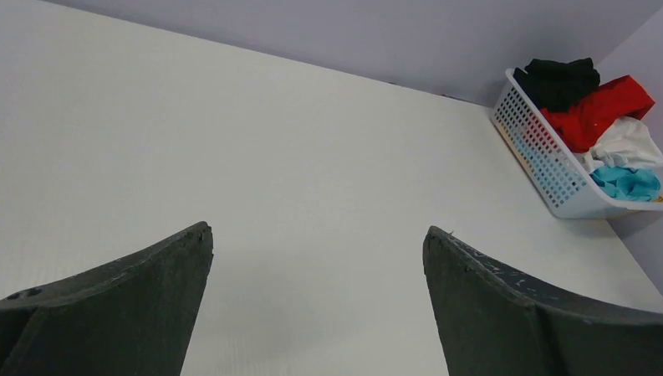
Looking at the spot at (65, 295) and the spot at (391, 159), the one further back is the spot at (391, 159).
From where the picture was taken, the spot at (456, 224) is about fifty-four centimetres away.
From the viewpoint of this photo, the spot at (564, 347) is six centimetres away.
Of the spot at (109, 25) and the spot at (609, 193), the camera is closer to the spot at (109, 25).
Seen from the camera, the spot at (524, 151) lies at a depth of seventy-two centimetres.
